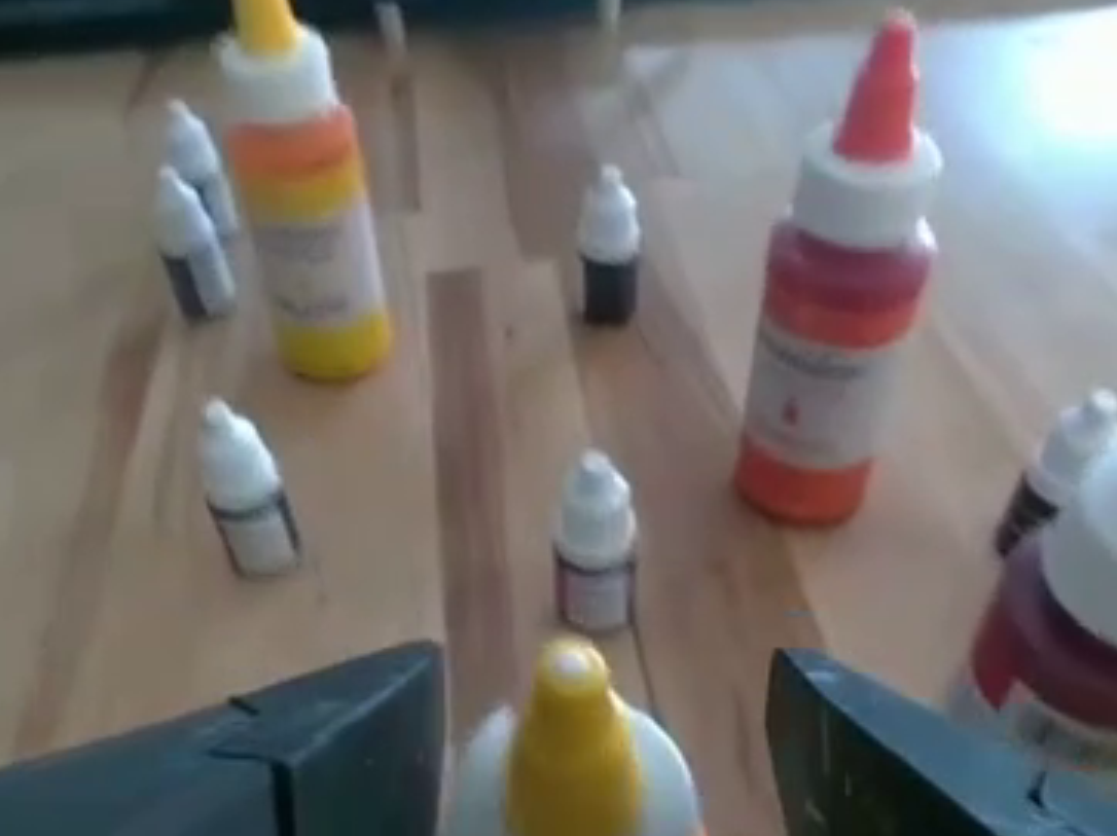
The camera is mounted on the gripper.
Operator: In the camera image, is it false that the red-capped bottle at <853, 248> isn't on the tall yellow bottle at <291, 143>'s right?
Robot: yes
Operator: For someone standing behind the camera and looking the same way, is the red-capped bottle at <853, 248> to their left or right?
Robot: right
